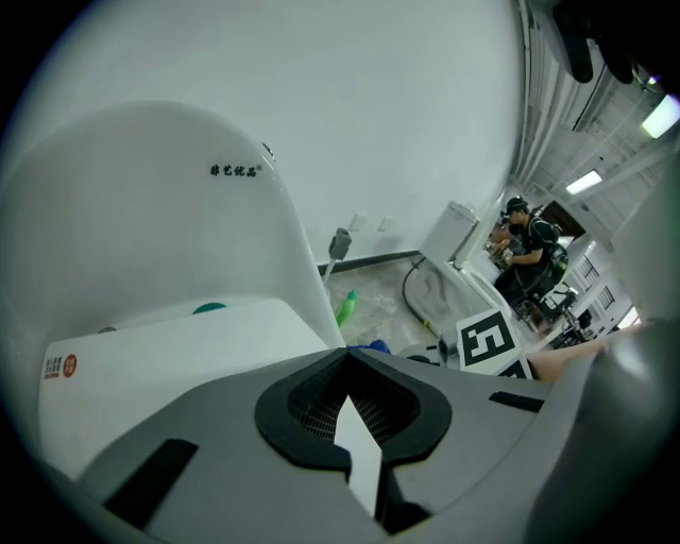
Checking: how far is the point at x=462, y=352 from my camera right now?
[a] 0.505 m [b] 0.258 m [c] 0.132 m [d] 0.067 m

c

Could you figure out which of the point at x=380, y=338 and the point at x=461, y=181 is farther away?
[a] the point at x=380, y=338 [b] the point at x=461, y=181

b

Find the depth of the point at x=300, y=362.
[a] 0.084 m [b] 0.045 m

a

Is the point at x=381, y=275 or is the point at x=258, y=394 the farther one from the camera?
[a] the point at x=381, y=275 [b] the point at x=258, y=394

a

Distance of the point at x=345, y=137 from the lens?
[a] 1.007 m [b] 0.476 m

b

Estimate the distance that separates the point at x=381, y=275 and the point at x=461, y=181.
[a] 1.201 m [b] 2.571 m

a

